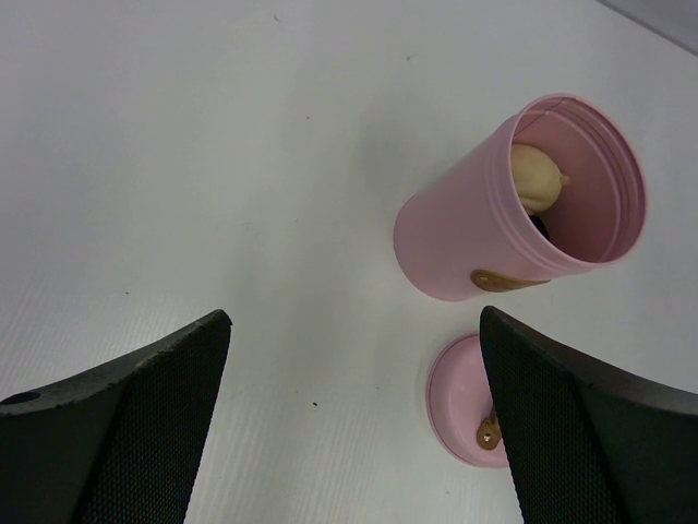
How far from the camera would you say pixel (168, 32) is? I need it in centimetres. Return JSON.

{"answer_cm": 35.1}

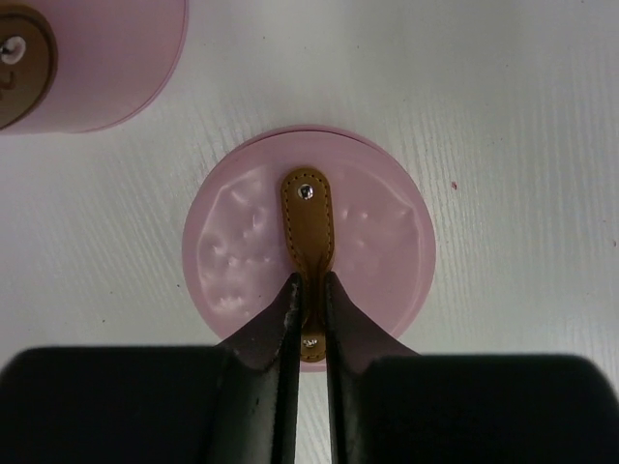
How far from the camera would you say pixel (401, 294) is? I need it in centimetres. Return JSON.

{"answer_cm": 16.0}

